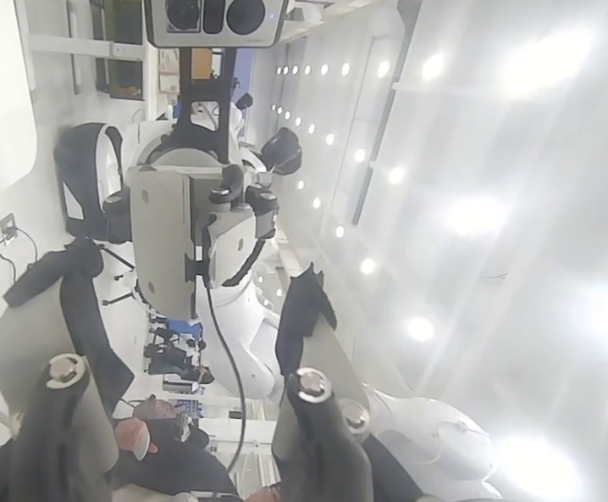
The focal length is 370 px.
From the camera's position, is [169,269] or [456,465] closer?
[169,269]

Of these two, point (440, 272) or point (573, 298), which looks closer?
point (573, 298)

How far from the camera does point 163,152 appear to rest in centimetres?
23.8

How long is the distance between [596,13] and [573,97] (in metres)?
0.728

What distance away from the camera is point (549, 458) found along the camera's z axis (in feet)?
14.225

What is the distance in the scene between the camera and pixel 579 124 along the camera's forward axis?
4622 mm

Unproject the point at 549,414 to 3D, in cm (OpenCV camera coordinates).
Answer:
(231.9, 167.2, 440.2)

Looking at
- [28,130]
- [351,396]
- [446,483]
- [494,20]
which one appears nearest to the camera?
[351,396]

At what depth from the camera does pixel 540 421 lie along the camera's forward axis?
4.442 m

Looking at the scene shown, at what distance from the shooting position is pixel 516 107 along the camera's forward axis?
16.637ft

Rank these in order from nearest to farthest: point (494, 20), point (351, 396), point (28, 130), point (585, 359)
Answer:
point (351, 396)
point (28, 130)
point (585, 359)
point (494, 20)

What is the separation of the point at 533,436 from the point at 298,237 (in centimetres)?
442.6

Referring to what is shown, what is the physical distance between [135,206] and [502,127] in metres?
5.596

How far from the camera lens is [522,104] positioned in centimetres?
503.8

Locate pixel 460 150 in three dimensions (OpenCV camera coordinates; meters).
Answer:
(1.753, -1.170, 5.499)

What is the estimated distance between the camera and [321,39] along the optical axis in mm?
6681

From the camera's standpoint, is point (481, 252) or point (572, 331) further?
point (481, 252)

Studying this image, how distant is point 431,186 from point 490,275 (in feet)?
4.600

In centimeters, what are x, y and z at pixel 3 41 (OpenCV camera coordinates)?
(-32.6, -22.9, 36.5)

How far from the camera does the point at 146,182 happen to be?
0.443 ft

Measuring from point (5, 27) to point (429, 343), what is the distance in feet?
18.741

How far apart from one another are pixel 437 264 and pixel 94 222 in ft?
14.926

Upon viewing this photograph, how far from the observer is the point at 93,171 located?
6.400ft
